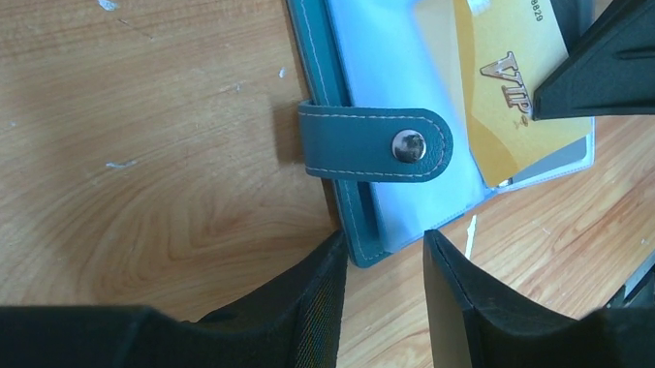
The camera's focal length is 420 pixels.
If arms enter from the left and right edges of the photo and the nearer arm always does the grasp, should the right arm take the gold card at [487, 23]?
Answer: Yes
Bucketing x into two bins where bin 0 is the left half, which does the gold card at [487, 23] fall in, column 1 or column 0?
Answer: Column 1
